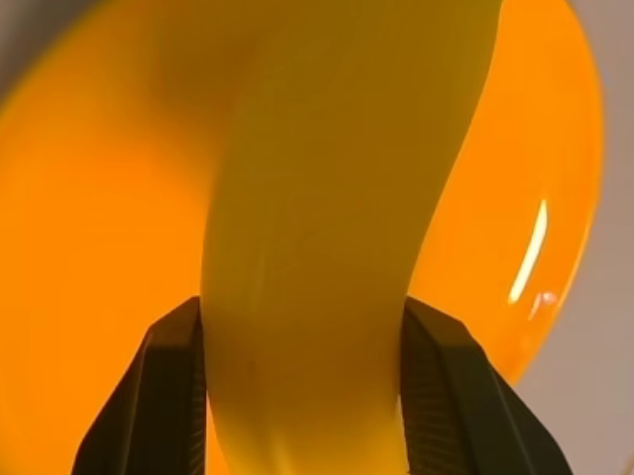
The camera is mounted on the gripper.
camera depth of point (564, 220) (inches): 8.4
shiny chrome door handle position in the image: Not in this picture.
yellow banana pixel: (358, 214)
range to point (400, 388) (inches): 4.7
